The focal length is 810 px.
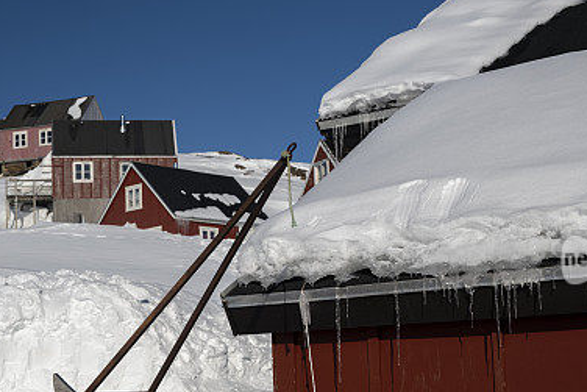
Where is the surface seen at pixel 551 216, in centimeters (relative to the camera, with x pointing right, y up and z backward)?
(161, -13, -508)

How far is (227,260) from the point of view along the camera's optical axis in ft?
22.8

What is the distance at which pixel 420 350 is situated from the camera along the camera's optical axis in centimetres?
625

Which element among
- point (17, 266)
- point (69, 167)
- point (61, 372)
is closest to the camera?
point (61, 372)

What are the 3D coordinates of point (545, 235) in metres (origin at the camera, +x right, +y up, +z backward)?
(1.58, -0.25, -5.10)

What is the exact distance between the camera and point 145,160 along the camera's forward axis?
5018 centimetres

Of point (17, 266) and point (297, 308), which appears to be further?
point (17, 266)

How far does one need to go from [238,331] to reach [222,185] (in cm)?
3591

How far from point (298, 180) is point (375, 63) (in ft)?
209

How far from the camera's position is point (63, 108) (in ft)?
207

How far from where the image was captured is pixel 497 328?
19.3 ft

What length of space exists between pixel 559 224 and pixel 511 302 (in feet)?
2.47

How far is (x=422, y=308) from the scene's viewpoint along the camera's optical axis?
19.4 ft

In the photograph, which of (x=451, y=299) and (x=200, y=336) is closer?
(x=451, y=299)

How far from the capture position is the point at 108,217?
41541mm

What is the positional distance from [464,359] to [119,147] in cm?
4631

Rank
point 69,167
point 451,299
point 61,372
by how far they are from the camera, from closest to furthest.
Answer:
1. point 451,299
2. point 61,372
3. point 69,167

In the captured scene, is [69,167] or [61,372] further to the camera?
[69,167]

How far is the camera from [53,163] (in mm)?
49432

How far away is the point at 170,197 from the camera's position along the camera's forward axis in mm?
38101

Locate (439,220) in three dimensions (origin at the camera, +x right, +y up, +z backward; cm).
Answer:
(100, -18, -559)

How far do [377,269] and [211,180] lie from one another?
37132 mm

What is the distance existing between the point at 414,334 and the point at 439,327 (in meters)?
0.22
